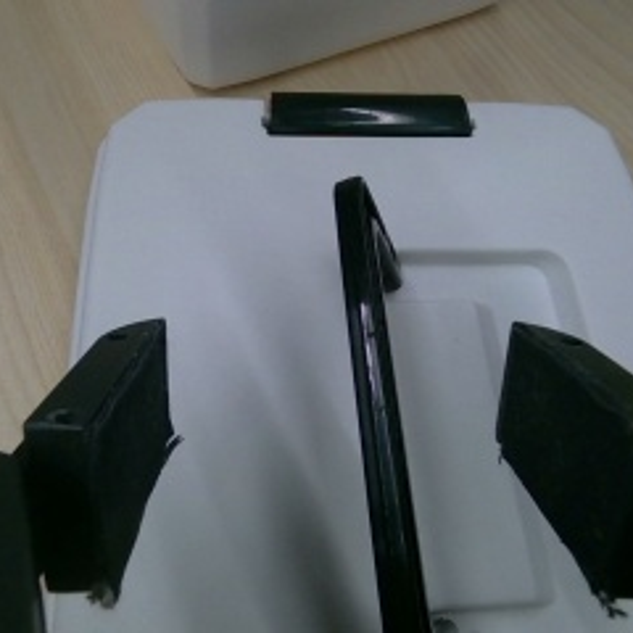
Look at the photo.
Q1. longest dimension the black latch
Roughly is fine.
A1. 67 mm

